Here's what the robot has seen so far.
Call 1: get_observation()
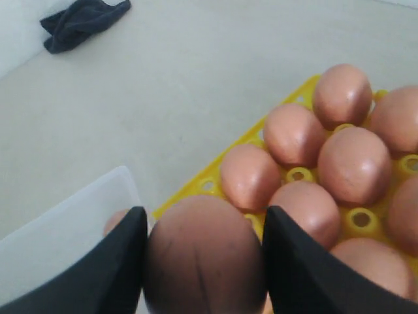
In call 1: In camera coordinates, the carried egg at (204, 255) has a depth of 93 mm.
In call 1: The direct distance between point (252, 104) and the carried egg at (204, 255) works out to 290 mm.
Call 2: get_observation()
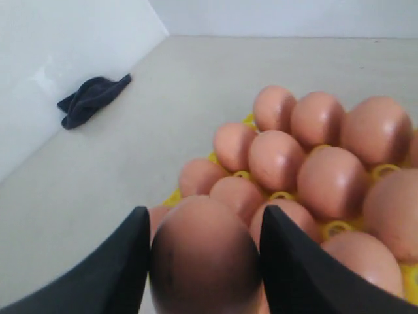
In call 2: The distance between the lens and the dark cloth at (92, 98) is 788 mm.
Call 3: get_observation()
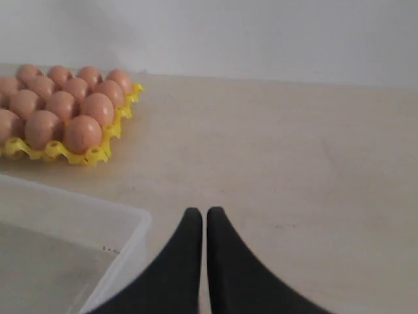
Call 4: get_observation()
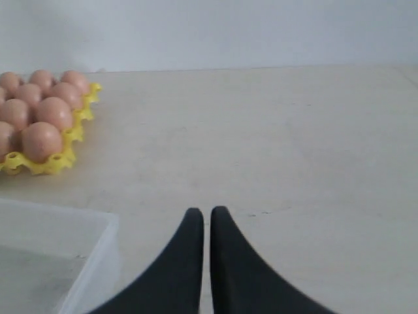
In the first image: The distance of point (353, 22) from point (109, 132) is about 340 mm.
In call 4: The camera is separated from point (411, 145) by 440 mm.
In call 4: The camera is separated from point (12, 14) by 608 mm.
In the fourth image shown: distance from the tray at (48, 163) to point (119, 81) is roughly 291 mm
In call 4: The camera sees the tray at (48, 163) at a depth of 387 mm.
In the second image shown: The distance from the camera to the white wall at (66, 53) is 814 mm.
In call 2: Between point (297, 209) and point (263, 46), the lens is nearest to point (297, 209).
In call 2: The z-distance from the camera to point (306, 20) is 467 mm.
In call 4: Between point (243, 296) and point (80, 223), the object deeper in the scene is point (80, 223).
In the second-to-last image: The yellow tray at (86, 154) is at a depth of 398 mm.
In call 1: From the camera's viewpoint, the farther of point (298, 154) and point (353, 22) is point (353, 22).
